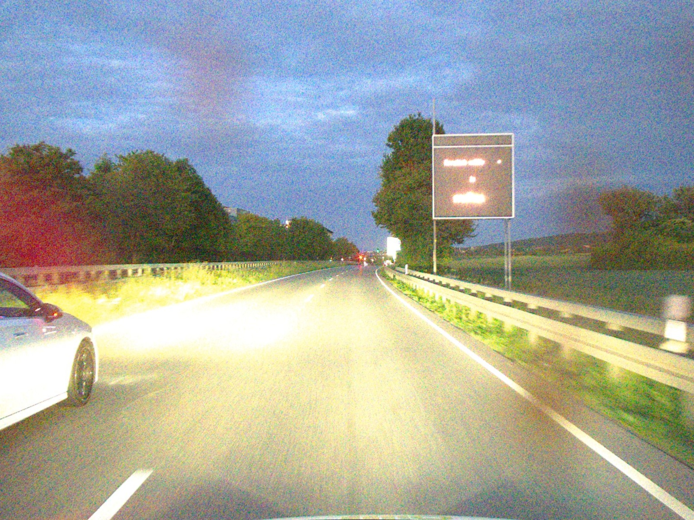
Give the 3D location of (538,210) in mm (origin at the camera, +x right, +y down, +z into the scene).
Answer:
(8536, -2089, 30963)

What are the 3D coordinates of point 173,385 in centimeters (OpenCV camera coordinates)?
(-208, 143, 842)

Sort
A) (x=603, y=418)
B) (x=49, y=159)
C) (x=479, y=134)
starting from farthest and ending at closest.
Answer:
1. (x=49, y=159)
2. (x=479, y=134)
3. (x=603, y=418)

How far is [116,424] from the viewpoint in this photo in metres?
6.42

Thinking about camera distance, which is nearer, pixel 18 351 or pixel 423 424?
pixel 18 351

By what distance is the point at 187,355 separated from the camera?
35.6 feet

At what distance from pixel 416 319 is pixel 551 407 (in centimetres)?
1054

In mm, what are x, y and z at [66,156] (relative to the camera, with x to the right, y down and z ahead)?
(-21527, -7598, 54182)

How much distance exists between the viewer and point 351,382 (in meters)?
8.74

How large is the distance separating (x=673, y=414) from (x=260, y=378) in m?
4.82

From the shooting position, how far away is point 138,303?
19612 mm

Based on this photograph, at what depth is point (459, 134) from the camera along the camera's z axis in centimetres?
3136

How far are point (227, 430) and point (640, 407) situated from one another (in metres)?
4.68

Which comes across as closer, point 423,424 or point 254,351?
point 423,424

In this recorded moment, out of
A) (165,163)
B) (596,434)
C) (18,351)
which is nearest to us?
(18,351)

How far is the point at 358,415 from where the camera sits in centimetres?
689

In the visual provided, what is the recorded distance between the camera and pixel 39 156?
162ft

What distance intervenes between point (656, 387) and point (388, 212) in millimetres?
54688

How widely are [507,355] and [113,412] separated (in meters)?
6.81

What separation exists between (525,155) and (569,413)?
25.3 metres

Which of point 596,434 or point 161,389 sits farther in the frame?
point 161,389

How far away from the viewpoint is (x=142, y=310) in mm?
18628

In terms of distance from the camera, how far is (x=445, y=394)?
8061mm
